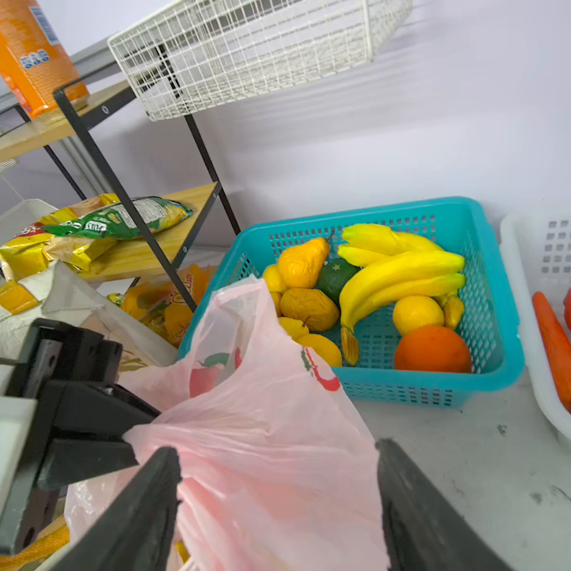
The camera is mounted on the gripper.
Prompt: When the gripper slides sideways to push the orange toy fruit located at [432, 349], which side of the gripper trails, right or left, from the camera's view?
Response: left

Prompt: Suppose the left side of the image were blacked out. Would the part of the blue basket located at [451, 221] be hidden?
Response: no

Prompt: If the next step is backing off from the orange toy fruit located at [432, 349], which way, left or right in the camera image, should the gripper head?
Response: left

